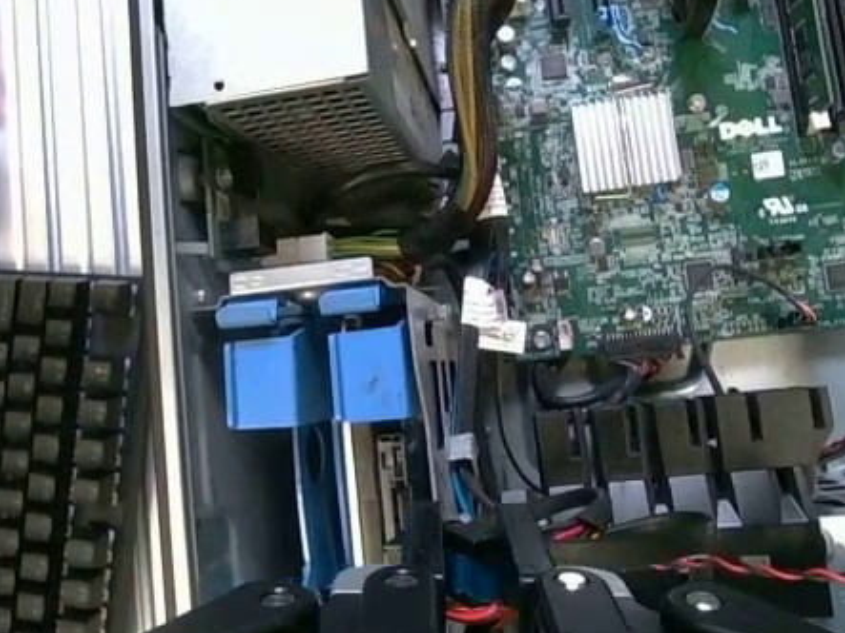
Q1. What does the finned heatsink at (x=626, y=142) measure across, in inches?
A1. 2 inches

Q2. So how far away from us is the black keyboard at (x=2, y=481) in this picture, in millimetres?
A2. 381 millimetres

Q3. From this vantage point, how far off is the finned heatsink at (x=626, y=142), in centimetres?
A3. 34 centimetres

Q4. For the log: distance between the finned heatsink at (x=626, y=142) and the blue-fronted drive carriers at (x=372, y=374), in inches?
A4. 7 inches

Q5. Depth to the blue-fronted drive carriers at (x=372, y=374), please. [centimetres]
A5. 22 centimetres

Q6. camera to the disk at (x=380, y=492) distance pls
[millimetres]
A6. 220 millimetres

